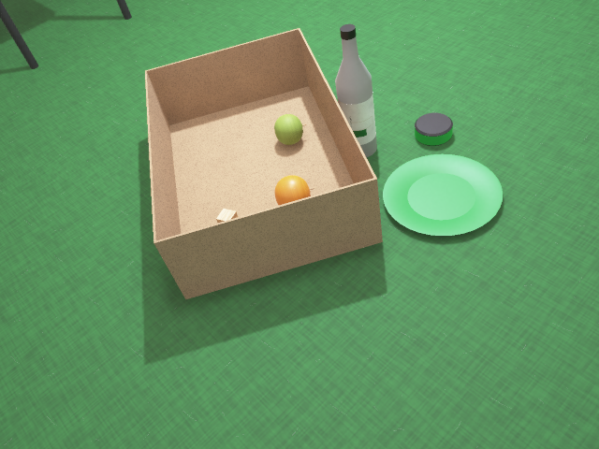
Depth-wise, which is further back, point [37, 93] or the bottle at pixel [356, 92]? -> Point [37, 93], by depth.
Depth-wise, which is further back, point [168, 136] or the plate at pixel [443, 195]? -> Point [168, 136], by depth.
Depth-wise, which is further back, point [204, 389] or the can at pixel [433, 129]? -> The can at pixel [433, 129], by depth.
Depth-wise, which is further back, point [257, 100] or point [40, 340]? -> Point [257, 100], by depth.
